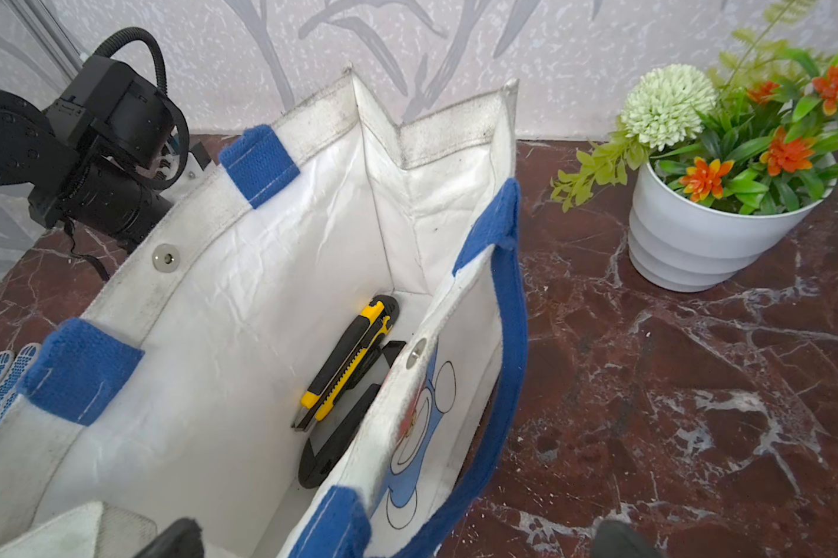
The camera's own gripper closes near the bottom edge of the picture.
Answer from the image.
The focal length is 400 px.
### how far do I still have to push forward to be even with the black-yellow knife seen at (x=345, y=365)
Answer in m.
That'd be 0.258 m.

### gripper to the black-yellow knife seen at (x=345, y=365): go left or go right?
Left, that's it.

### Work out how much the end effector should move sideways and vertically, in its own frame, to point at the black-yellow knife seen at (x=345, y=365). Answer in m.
To line the gripper up with the black-yellow knife seen at (x=345, y=365) in its own frame, it should move 0.048 m left and 0.127 m down.

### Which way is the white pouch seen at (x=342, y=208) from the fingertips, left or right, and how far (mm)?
For the white pouch seen at (x=342, y=208): 41 mm left.

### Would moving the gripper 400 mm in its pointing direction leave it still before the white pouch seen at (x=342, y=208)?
no

